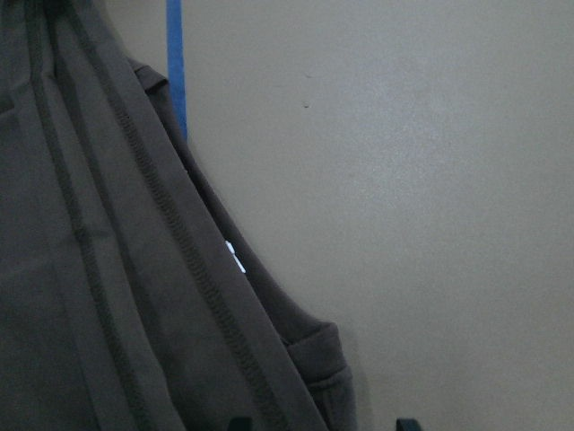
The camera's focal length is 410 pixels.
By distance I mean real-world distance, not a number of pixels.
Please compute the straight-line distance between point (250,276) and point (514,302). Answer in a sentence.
Between point (250,276) and point (514,302), the distance is 12.2 centimeters.
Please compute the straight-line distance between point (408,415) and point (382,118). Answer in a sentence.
Between point (408,415) and point (382,118), the distance is 14.9 centimeters.
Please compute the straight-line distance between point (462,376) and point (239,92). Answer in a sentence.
Between point (462,376) and point (239,92), the distance is 18.7 centimeters.
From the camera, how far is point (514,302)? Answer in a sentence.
The depth at point (514,302) is 18.8 centimeters.
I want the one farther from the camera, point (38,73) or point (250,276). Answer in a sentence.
Measured from the camera, the farther of point (38,73) and point (250,276) is point (38,73).
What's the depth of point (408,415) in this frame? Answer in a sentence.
The depth at point (408,415) is 17.3 centimeters.
